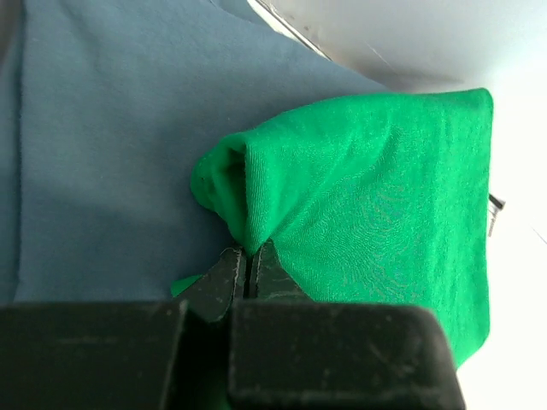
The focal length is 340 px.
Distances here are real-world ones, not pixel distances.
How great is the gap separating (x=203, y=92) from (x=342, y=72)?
0.093 metres

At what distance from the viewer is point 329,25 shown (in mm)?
218

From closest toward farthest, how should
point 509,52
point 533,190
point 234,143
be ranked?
point 234,143 → point 509,52 → point 533,190

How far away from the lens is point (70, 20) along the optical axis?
0.135 meters

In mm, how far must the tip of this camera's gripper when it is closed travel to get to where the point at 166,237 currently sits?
42

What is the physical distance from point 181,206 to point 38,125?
6.5 centimetres

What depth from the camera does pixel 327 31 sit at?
0.733 feet

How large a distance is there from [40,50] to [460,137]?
21.3 centimetres

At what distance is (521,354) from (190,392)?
1.659 feet

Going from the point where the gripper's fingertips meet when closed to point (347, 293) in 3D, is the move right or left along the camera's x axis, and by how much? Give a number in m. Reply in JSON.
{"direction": "right", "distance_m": 0.043}

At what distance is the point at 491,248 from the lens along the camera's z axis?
35.3 cm

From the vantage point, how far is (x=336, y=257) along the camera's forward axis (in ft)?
0.507

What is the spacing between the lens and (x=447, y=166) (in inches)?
7.50

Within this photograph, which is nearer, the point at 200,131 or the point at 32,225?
the point at 32,225

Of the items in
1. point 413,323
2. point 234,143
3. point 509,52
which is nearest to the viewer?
point 413,323

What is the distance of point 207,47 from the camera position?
0.557ft

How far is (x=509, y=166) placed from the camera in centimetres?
30.6

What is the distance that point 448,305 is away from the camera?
7.51 inches

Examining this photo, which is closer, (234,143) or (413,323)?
(413,323)

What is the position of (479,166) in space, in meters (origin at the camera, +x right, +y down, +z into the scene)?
(0.134, -0.026, 0.210)

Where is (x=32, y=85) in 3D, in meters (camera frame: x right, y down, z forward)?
(-0.090, -0.047, 0.127)

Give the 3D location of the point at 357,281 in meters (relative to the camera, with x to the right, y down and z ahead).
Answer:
(0.043, 0.035, 0.159)

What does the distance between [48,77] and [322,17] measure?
16.3 cm

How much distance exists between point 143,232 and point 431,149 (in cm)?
15.5

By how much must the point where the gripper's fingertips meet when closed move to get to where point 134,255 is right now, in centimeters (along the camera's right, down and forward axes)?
(-5.4, 0.5, 0.0)

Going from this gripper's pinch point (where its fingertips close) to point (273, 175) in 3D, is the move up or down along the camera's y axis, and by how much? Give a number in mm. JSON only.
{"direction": "up", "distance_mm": 29}

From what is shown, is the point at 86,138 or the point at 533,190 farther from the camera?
the point at 533,190
